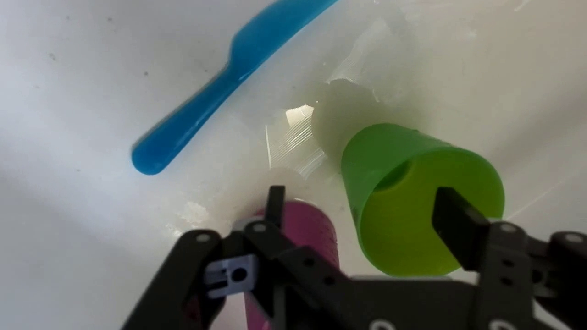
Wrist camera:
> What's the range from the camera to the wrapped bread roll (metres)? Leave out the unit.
Not visible.
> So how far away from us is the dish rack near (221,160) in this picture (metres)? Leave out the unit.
Not in this picture.
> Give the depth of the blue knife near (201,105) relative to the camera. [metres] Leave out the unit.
0.215
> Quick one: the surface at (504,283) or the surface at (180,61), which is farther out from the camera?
surface at (180,61)
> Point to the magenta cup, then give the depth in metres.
(312,224), 0.239 m
